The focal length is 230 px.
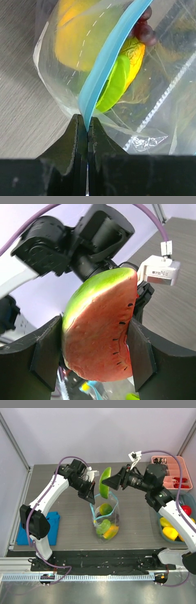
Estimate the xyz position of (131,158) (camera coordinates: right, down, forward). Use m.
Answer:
(0.005, 0.009, 0.036)

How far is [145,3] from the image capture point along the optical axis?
9.2cm

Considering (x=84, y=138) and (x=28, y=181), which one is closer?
(x=28, y=181)

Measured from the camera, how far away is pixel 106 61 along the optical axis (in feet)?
0.297

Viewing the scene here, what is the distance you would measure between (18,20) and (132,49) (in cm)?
17.2

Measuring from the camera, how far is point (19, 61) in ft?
1.027

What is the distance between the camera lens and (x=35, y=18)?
0.303 meters

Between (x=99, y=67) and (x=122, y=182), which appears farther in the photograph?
(x=99, y=67)

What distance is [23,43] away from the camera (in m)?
0.307

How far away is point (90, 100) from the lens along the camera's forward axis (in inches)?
3.51

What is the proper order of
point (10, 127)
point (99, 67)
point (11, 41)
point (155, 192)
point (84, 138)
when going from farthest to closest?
1. point (10, 127)
2. point (11, 41)
3. point (84, 138)
4. point (99, 67)
5. point (155, 192)

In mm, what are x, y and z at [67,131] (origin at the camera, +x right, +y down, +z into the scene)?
(-15, 17, 116)

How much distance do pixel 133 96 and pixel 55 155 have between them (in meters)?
0.168

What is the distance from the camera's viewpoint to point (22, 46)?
0.307m

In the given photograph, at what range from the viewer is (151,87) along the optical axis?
0.805 ft

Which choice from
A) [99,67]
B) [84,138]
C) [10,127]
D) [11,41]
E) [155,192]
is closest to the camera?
[155,192]

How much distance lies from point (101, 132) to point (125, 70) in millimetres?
91

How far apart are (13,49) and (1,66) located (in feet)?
0.089

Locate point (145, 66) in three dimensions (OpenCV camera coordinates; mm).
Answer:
(51, -34, 248)

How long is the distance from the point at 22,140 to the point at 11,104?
0.218 feet

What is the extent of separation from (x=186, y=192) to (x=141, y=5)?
7.9cm

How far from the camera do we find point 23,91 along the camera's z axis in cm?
33.4

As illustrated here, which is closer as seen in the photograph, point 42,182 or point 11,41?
point 42,182
